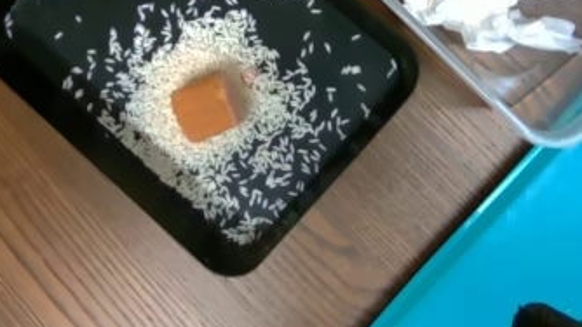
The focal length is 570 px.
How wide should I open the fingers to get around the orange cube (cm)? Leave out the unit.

4.9

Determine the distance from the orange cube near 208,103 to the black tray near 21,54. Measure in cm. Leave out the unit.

15.7

